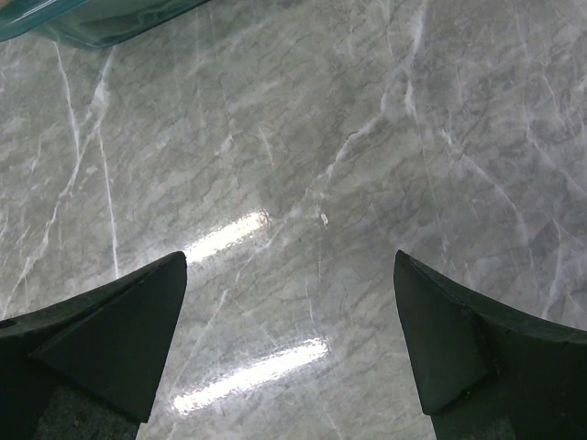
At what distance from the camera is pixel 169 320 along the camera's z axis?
0.13 meters

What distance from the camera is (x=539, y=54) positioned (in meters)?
0.21

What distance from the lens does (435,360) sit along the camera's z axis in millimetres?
102

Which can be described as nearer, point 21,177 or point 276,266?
point 276,266

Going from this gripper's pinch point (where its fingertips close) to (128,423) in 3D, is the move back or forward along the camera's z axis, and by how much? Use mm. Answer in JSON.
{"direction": "back", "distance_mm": 48}

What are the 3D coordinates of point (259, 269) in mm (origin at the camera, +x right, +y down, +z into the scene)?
(-28, 35, 243)

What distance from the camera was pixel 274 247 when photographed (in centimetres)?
24.1

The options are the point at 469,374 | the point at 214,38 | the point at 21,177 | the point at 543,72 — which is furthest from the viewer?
the point at 21,177

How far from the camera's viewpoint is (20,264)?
275 millimetres

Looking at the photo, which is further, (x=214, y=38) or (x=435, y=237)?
(x=214, y=38)

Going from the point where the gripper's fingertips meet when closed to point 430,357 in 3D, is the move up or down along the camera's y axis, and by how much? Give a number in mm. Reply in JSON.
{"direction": "down", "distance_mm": 22}

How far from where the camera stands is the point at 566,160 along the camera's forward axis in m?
0.21

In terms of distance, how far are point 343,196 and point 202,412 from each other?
0.18m

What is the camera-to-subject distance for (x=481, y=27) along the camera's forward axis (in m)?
0.22

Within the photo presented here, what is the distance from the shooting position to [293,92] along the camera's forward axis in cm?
23.6

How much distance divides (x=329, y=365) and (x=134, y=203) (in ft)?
0.58

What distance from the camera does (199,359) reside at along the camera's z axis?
0.25 metres

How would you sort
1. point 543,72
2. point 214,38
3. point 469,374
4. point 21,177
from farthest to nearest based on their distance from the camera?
point 21,177 → point 214,38 → point 543,72 → point 469,374

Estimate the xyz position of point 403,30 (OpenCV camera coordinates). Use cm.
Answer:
(6.4, -11.7, 22.4)

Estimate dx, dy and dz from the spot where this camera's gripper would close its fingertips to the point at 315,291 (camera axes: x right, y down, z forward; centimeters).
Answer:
(1.5, 2.9, 8.8)

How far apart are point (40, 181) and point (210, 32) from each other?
0.558 feet

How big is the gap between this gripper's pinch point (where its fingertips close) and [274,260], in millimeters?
93

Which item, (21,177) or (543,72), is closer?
(543,72)

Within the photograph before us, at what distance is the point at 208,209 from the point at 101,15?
137 mm

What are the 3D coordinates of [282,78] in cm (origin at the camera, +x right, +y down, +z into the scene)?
(-1.2, -9.2, 23.7)

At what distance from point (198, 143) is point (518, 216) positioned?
21.0 centimetres

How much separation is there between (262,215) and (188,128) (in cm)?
8.0
